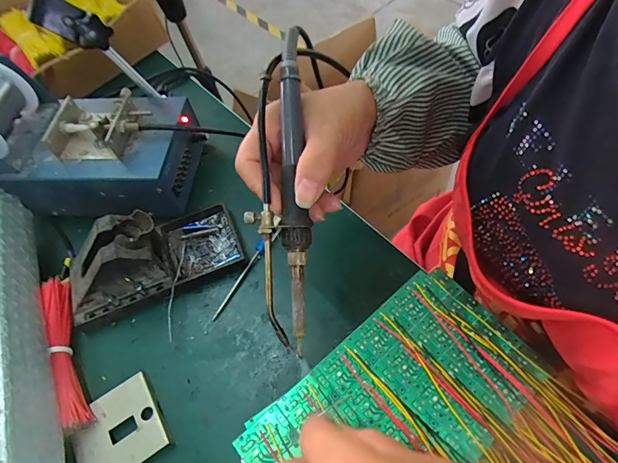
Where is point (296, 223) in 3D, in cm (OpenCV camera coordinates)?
(-0.7, -0.5, 23.5)

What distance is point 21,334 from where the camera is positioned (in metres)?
0.292

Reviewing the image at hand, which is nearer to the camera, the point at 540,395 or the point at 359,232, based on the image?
the point at 540,395

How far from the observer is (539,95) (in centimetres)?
21.1

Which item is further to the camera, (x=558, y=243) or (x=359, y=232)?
(x=359, y=232)

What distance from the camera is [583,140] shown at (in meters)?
0.192

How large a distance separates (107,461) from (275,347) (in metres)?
0.147

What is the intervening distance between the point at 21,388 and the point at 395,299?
0.886ft

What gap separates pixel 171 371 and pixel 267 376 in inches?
3.30

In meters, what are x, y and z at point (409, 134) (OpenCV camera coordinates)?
(0.081, -0.079, 0.311)

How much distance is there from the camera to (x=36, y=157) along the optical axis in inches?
15.08

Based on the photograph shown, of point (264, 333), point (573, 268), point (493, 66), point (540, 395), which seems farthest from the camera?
point (264, 333)

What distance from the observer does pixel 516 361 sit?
0.248m

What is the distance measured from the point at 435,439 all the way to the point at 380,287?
0.137m

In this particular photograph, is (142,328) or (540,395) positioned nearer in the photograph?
(540,395)

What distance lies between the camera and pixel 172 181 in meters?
0.376

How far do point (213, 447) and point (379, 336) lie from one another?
0.154 m

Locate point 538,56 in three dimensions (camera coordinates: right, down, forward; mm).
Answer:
(128, -98, 215)

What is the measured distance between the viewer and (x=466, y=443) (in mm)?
228

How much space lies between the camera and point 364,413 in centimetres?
24.3

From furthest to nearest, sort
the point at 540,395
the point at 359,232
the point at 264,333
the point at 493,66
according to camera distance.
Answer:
1. the point at 359,232
2. the point at 264,333
3. the point at 493,66
4. the point at 540,395

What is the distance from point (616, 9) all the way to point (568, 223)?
10.3cm

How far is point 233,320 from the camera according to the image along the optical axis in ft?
1.125
